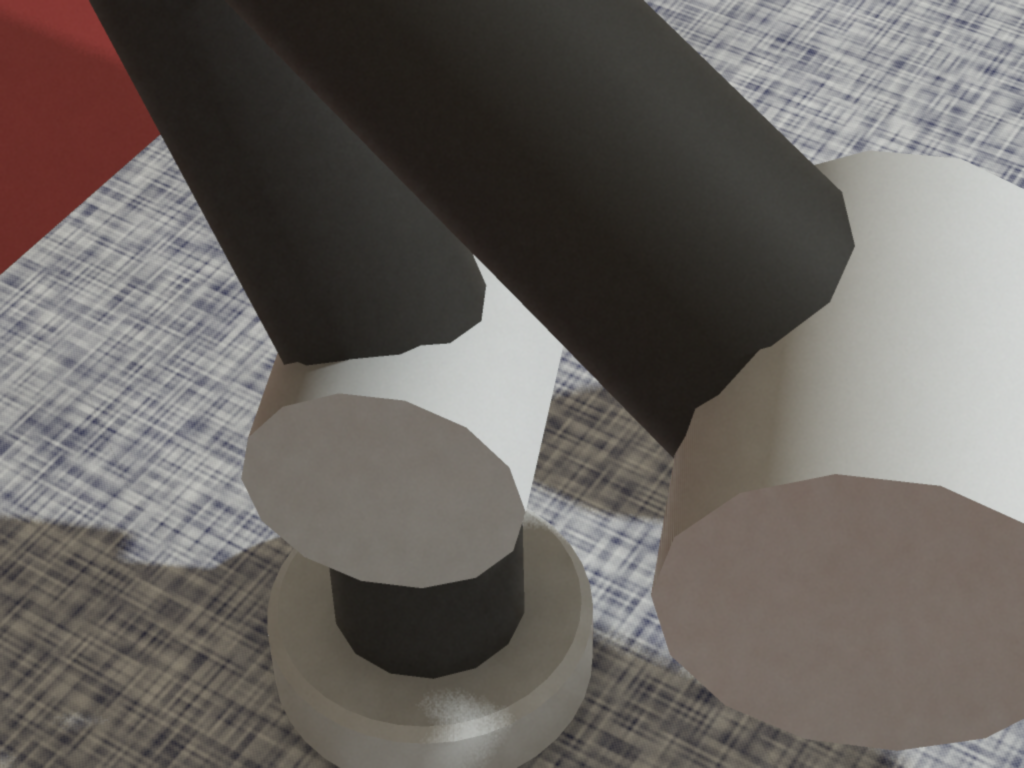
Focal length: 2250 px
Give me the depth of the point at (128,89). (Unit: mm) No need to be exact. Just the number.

1999

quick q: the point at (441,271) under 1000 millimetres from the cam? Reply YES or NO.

YES

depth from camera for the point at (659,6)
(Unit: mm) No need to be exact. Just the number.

1071

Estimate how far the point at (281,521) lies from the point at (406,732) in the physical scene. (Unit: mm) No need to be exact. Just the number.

99

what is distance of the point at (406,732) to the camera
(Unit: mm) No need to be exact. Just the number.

744

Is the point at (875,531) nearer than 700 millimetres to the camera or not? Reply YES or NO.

YES

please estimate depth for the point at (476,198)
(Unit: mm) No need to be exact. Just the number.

475

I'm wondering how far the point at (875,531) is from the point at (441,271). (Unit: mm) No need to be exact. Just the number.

247

